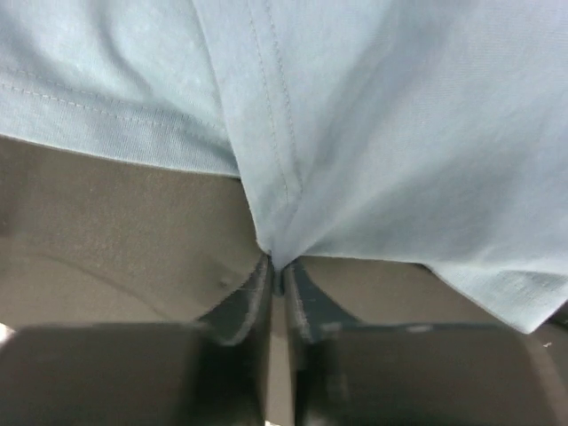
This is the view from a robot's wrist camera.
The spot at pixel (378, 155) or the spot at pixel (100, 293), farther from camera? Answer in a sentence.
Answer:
Of the spot at pixel (378, 155) and the spot at pixel (100, 293), the more distant from the viewpoint is the spot at pixel (100, 293).
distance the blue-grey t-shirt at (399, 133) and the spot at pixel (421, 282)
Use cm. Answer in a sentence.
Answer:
Measured point to point, the blue-grey t-shirt at (399, 133) and the spot at pixel (421, 282) are 7 cm apart.
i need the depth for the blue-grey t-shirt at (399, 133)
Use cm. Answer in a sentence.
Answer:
The range from the camera to the blue-grey t-shirt at (399, 133) is 13 cm.
